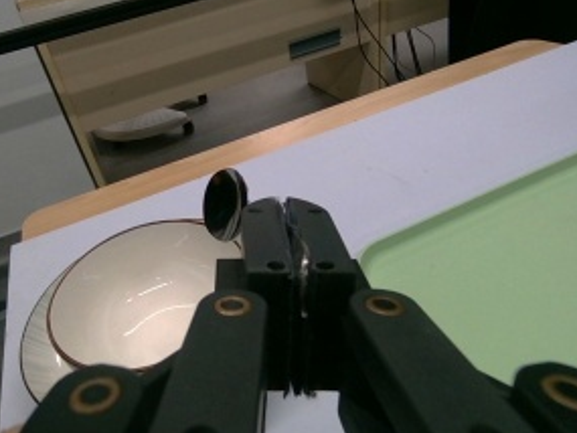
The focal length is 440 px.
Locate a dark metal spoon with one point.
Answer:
[225,203]

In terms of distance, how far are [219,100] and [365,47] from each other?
0.772 m

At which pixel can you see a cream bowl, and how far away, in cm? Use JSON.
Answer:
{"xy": [130, 306], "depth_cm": 27.5}

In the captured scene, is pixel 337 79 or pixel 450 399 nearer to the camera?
pixel 450 399

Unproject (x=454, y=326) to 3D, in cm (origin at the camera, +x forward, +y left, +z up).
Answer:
(28.6, -10.1, -6.8)

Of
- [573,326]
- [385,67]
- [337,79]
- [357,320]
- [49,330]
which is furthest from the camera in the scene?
[337,79]

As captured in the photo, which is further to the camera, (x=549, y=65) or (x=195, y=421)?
(x=549, y=65)

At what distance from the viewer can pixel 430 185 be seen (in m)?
0.412

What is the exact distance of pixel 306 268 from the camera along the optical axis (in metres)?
0.086

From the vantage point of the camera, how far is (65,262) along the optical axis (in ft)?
1.229

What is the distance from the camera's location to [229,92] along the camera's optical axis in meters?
2.224

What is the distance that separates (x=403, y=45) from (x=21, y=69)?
1442mm

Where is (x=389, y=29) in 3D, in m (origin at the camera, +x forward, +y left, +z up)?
(1.661, -0.367, 0.691)

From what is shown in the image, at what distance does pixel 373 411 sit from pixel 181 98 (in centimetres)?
152.2

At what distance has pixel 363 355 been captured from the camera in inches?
2.69

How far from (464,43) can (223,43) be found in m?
0.774

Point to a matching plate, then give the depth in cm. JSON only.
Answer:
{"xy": [31, 342], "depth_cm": 26.8}

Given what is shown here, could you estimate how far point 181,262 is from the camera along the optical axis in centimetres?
28.4

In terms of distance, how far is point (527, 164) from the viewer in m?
0.421

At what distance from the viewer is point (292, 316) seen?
84mm
